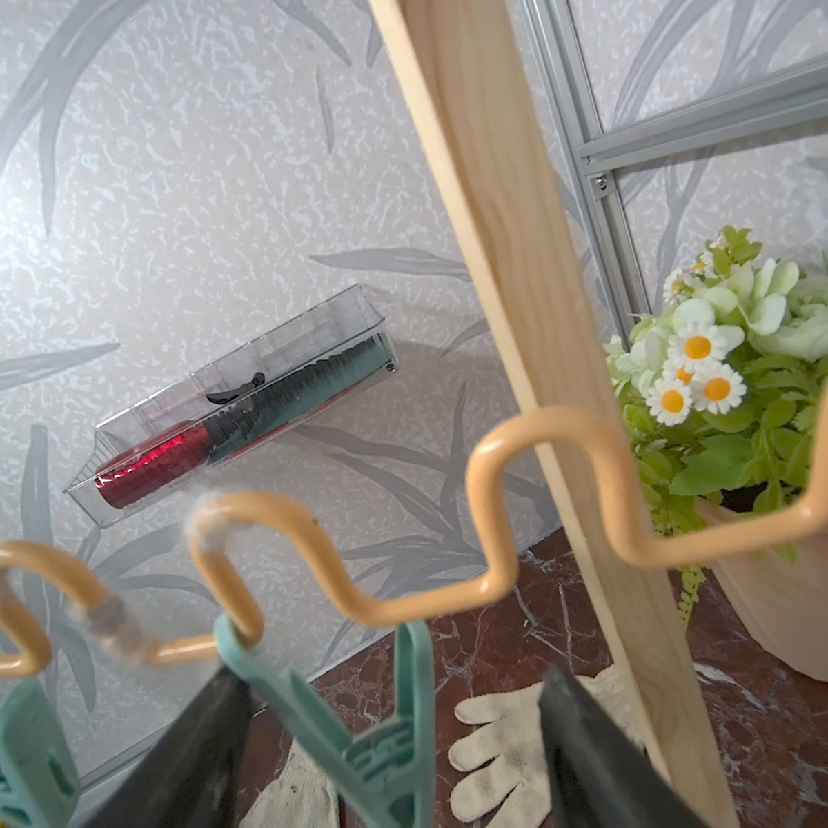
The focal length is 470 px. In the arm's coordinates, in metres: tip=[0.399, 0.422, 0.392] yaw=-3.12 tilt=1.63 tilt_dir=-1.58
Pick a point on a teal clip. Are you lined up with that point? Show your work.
Teal clip: pixel (397, 777)
Where the gripper would land, going straight down: (391, 682)
Offset right in the image: about -0.005 m
Offset up in the image: about -0.008 m
Image right, in the arm's axes = (cos(yaw), sin(yaw)) = (cos(-3.12), sin(-3.12)) = (-1.000, -0.022)
Image up, in the arm's axes = (-sin(yaw), cos(yaw)) = (0.022, -1.000)
Move = offset right * image right + offset up * image up = -0.005 * (-1.000, -0.022) + (-0.008) * (0.022, -1.000) = (0.005, 0.008) m
Target = tip + move = (0.399, 0.422) + (0.005, 0.008) = (0.404, 0.430) m
Distance to move = sqrt(0.005^2 + 0.008^2) = 0.009 m
Lined up (within 0.02 m)? 0.009 < 0.02, so yes
